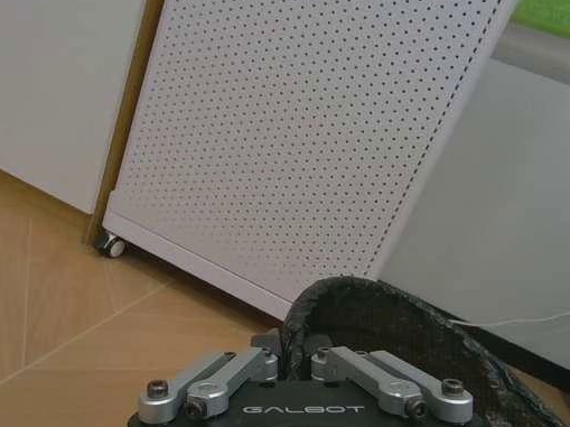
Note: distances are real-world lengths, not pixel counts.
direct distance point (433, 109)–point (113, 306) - 633 mm.
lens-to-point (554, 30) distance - 1062 mm.
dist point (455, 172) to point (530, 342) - 501 mm.
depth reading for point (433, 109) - 707 mm.
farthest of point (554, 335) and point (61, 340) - Point (554, 335).
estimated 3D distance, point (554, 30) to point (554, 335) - 751 mm.
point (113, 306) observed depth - 771 mm.
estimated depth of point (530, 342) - 1184 mm.
